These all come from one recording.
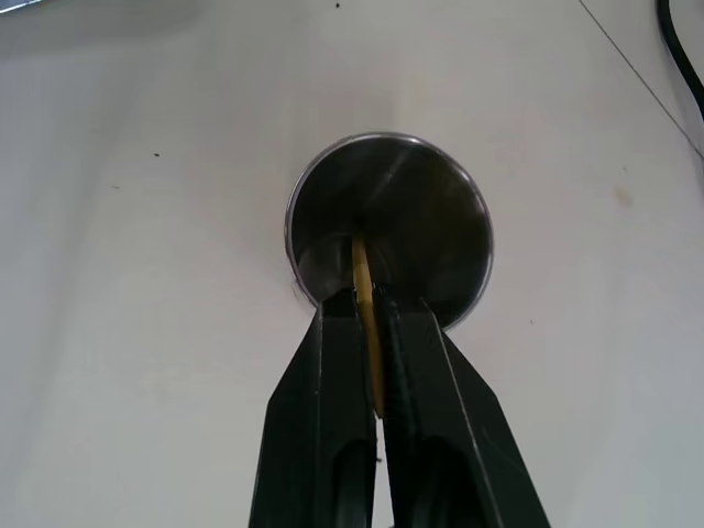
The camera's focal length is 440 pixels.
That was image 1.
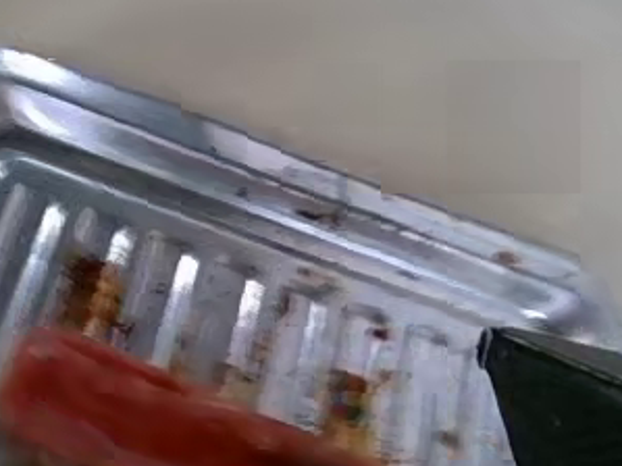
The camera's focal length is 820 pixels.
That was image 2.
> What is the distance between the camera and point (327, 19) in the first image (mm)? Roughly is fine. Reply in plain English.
The estimated depth of point (327, 19) in the first image from the camera is 223 mm.
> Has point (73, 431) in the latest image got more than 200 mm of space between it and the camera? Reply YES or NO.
NO
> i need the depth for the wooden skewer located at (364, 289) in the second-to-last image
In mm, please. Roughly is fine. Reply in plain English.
The photo places the wooden skewer located at (364, 289) in the second-to-last image at a depth of 94 mm.
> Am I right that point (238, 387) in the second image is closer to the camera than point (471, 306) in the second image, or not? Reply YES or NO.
YES
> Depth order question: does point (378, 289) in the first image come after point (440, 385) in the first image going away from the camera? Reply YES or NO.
YES
